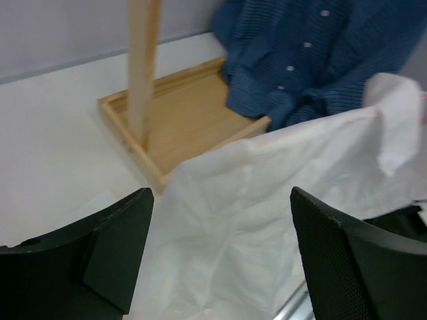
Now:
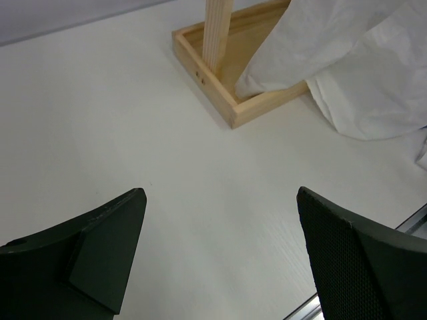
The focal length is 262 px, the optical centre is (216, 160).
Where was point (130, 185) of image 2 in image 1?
hidden
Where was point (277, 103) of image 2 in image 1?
hidden
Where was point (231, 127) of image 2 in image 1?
[159, 193]
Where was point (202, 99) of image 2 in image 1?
[130, 165]
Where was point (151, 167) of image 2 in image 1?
hidden
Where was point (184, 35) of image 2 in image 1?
[110, 102]
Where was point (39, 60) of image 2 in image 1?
out of view
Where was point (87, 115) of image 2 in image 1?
[1, 192]
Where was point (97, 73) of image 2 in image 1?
[13, 142]
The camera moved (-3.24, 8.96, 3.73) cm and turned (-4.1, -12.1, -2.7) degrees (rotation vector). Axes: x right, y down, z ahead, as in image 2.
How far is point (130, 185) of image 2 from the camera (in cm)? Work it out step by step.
Same point in image 1: hidden, so can't triangulate
Depth ~ 42.7 cm
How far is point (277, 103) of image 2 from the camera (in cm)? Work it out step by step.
Same point in image 1: hidden, so can't triangulate
Depth ~ 51.3 cm
